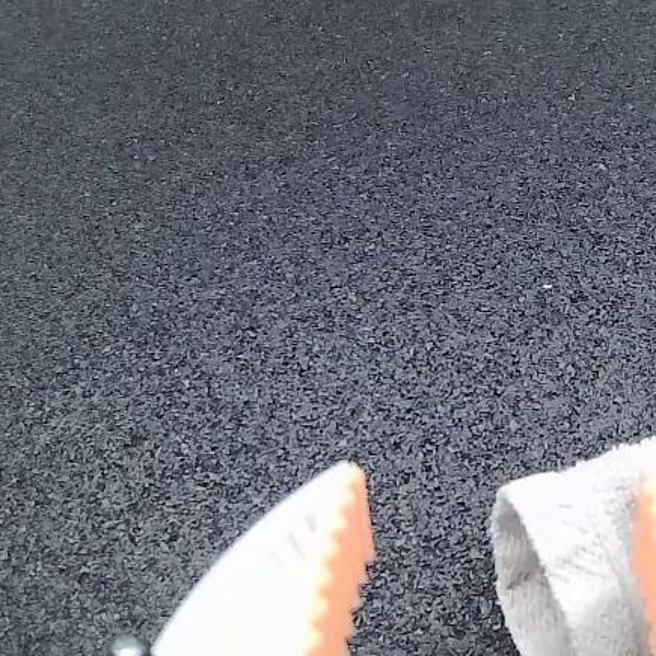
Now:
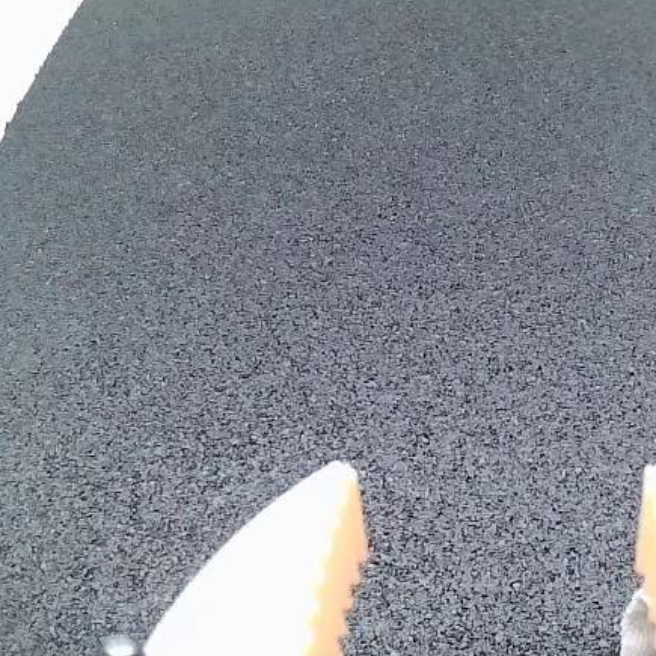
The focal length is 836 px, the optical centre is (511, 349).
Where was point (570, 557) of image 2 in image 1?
[426, 450]
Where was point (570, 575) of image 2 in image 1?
[428, 472]
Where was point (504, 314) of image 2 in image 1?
[338, 181]
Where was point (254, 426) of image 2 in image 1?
[76, 349]
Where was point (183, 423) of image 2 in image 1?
[9, 359]
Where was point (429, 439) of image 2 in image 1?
[256, 333]
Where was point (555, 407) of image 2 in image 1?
[399, 276]
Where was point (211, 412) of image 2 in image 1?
[36, 342]
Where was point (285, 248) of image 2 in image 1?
[110, 155]
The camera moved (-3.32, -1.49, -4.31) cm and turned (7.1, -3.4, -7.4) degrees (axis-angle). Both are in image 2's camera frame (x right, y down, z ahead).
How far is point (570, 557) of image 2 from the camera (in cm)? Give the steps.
Same point in image 1: (426, 450)
Lens distortion: too large to triangulate
Estimated depth ≈ 25.6 cm
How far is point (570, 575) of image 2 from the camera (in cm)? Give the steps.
Same point in image 1: (428, 472)
Lens distortion: too large to triangulate
Estimated depth ≈ 25.1 cm
